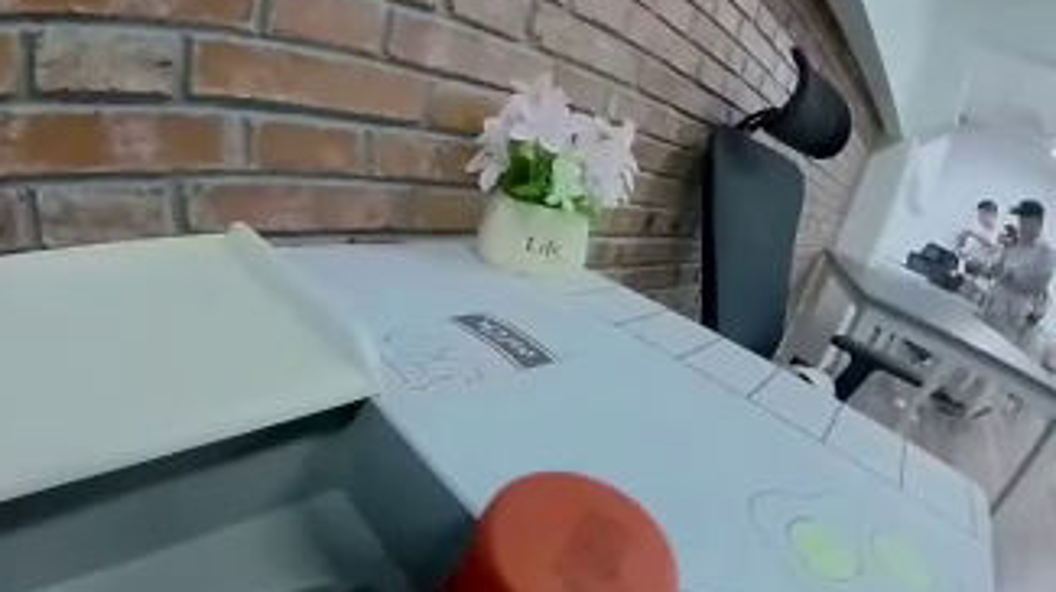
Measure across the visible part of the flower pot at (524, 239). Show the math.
Actual size ≈ 11.9 cm
Opposite edges: (483, 226), (587, 253)
Size in the image = √((587 - 483)² + (253 - 226)²) = 107 px
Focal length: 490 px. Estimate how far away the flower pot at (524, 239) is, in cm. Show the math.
Depth = focal length · actual size / size in the image = 490 · 11.9 / 107 = 54.5 cm
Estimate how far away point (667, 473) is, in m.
0.27
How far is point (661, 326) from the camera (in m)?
0.48
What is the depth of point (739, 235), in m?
0.86
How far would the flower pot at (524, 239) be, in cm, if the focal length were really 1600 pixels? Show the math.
Depth = focal length · actual size / size in the image = 1600 · 11.9 / 107 = 177.9 cm
